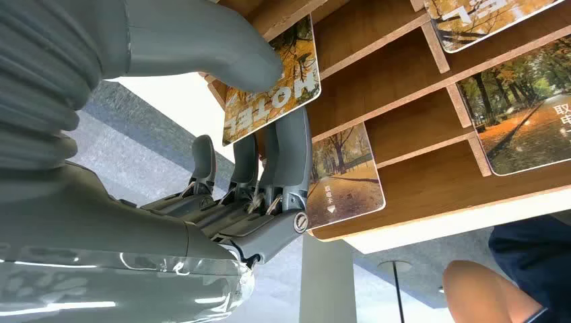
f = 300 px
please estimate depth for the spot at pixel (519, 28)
~0.119 meters
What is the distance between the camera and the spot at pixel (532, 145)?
~0.122 meters
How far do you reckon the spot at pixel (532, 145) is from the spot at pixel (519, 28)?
~0.047 meters
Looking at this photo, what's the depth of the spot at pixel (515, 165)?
~0.125 meters
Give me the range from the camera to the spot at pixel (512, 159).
~0.126 meters
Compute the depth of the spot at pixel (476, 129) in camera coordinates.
~0.134 meters
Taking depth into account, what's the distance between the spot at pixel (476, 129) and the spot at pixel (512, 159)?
~0.019 meters
